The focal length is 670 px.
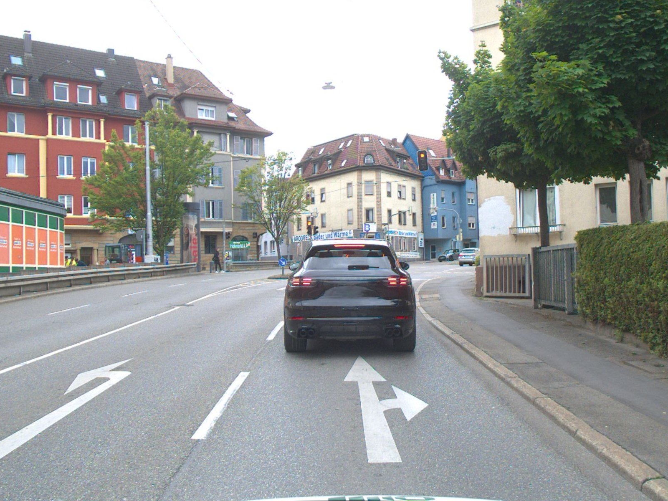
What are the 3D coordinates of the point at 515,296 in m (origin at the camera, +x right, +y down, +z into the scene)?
(5.06, 1.22, 18.69)

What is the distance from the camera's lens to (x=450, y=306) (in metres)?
17.0

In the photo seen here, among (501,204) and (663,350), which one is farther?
(501,204)

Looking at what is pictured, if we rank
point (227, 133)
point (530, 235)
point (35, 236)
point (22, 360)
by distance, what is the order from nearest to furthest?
1. point (22, 360)
2. point (530, 235)
3. point (35, 236)
4. point (227, 133)

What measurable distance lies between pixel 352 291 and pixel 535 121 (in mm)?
3644

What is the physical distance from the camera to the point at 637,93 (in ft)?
29.0

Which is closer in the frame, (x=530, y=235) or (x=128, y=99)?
(x=530, y=235)

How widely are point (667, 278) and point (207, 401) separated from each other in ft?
18.1

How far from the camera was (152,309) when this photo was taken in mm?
18529

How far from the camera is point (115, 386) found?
7.68 meters

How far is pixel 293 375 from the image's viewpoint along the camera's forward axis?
332 inches

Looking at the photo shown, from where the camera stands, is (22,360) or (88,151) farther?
(88,151)

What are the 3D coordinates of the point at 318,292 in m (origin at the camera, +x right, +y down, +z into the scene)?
(-0.21, 0.55, 9.33)

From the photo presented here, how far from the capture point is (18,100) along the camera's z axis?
58390 mm

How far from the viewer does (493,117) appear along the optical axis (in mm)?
12679

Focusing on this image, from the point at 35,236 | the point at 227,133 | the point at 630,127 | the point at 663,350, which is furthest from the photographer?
the point at 227,133

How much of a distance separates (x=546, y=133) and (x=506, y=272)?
9.78 meters

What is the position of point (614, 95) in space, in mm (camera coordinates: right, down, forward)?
(3836, -2023, 9133)

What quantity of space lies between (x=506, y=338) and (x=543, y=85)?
3.91m

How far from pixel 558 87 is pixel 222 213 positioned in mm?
61479

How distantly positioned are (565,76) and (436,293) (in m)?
12.8

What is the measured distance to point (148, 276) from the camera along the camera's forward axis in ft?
124

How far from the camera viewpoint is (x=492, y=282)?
19.0 metres
